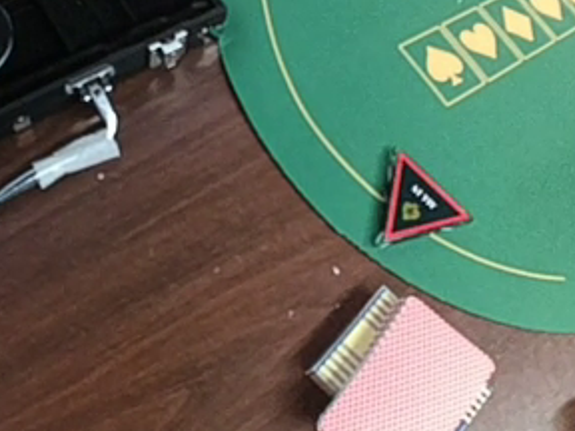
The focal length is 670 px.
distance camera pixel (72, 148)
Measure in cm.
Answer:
Around 38.4 centimeters.
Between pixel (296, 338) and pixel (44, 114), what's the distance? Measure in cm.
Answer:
Straight line: 20.5 centimeters.
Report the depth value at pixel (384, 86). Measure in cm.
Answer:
45.5 centimeters, roughly.
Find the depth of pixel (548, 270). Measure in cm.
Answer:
43.2 centimeters, roughly.
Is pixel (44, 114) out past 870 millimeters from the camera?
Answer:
No.
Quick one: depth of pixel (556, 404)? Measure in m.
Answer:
The depth is 0.402 meters.
